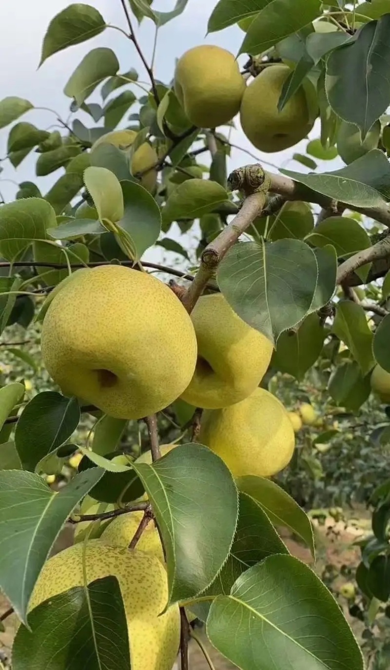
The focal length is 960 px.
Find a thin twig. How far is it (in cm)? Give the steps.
Pixel: (153, 436)
Edge pixels: (150, 414), (156, 459)
Size in pixels = sqrt((156 - 150)^2 + (459 - 414)^2) = 45 px
Real size: about 3.0 cm
Distance = focal length * real size / size in pixels = 960 * 3.0 / 45 = 64.0 cm
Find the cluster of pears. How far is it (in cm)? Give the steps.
Pixel: (232, 96)
Edge pixels: (175, 69), (311, 128)
Size in pixels = sqrt((311 - 175)^2 + (128 - 69)^2) = 148 px
Real size: about 14.8 cm
Distance = focal length * real size / size in pixels = 960 * 14.8 / 148 = 96.0 cm
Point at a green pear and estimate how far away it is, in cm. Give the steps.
Pixel: (118, 341)
Edge pixels: (57, 293), (183, 390)
Size in pixels = sqrt((183 - 57)^2 + (390 - 293)^2) = 159 px
Real size: about 9.2 cm
Distance = focal length * real size / size in pixels = 960 * 9.2 / 159 = 55.5 cm
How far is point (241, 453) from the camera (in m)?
0.719
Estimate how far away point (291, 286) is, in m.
0.589
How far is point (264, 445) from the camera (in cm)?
72.6
